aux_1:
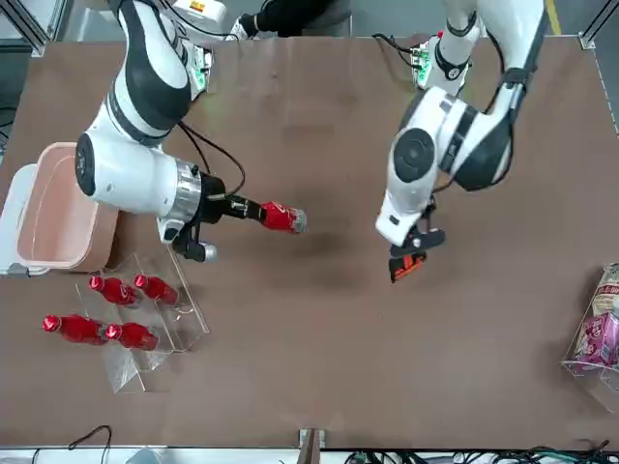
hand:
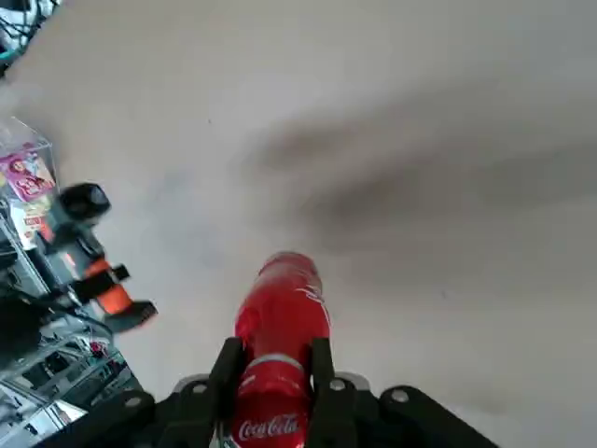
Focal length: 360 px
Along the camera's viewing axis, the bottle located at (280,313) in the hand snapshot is 16.9 cm out.
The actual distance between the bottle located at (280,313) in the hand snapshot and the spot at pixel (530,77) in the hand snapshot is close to 35.4 cm.
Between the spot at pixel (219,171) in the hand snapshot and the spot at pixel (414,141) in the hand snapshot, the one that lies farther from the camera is the spot at pixel (219,171) in the hand snapshot.
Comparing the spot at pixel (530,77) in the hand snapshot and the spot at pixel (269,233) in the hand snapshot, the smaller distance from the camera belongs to the spot at pixel (530,77) in the hand snapshot.
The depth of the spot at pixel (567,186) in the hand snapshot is 37.6 cm.
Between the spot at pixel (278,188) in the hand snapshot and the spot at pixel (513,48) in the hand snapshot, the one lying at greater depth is the spot at pixel (278,188) in the hand snapshot.
